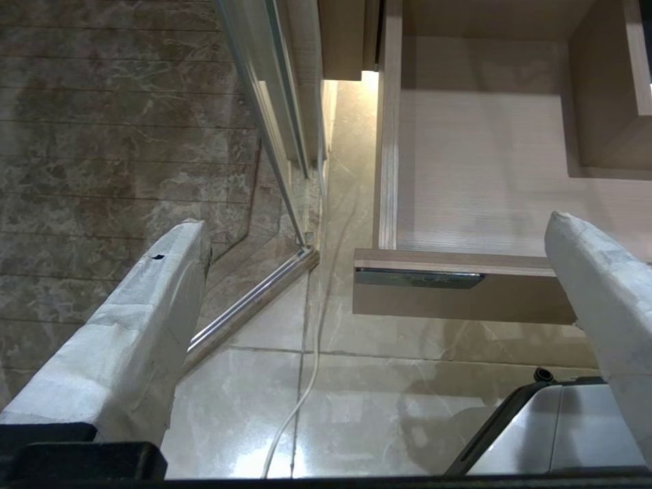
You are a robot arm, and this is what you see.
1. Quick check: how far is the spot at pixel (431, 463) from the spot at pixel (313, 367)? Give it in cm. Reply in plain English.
That's roughly 22.2 centimeters.
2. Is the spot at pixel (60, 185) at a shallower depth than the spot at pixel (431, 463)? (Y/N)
N
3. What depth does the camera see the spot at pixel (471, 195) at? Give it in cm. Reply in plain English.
Depth: 51.7 centimeters.
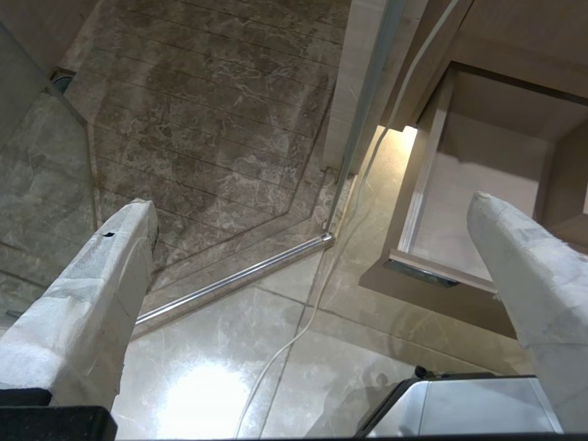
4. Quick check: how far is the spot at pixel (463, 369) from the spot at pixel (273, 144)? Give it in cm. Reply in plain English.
That's roughly 65.7 centimeters.
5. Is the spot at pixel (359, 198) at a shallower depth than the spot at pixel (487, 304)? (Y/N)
N
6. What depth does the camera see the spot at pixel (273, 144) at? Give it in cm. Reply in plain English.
Depth: 100.2 centimeters.
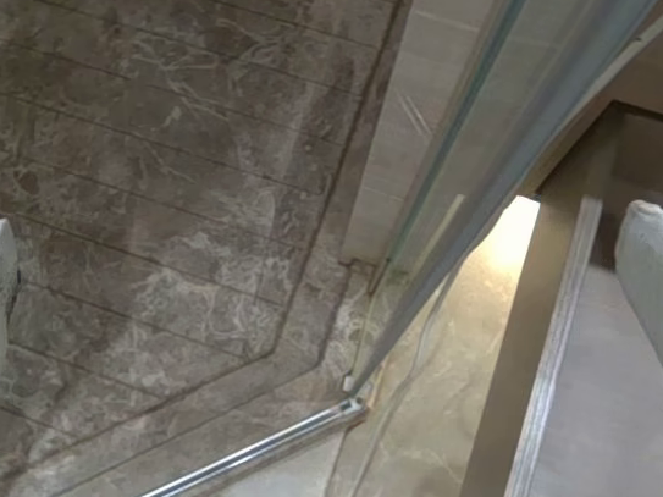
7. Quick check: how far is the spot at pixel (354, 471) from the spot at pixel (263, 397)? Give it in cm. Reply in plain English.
That's roughly 13.1 centimeters.
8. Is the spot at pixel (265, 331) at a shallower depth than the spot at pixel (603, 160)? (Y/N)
N
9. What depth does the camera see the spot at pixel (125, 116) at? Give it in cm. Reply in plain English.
Depth: 97.6 centimeters.
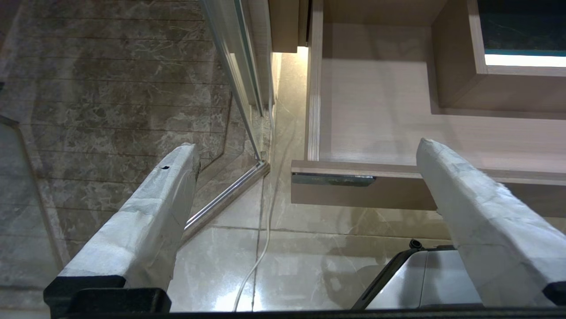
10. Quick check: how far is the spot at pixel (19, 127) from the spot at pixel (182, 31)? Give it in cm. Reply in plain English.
That's roughly 49.5 centimeters.
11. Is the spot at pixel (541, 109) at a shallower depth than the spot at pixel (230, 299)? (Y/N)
Y
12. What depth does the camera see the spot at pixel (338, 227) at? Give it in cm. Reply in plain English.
Depth: 69.2 centimeters.
